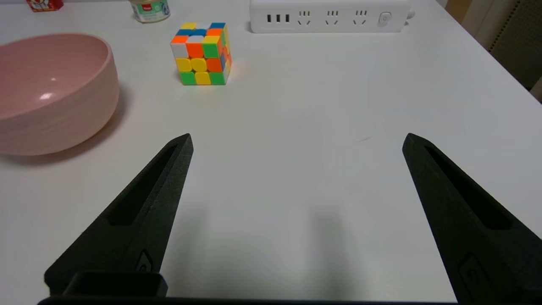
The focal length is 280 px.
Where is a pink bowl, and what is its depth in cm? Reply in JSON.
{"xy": [50, 91], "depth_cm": 31.8}
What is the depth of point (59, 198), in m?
0.243
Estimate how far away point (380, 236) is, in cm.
20.9
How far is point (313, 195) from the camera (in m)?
0.236
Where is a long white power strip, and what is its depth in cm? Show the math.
Pixel: (330, 15)
Edge pixels: (250, 16), (408, 16)
Size in pixels = 408 − 250 = 158 px
Physical size ≈ 24.1 cm
Depth = focal length × physical size / size in pixels = 280 × 24.1 / 158 = 42.7 cm
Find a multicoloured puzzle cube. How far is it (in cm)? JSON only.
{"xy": [203, 53], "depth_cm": 31.7}
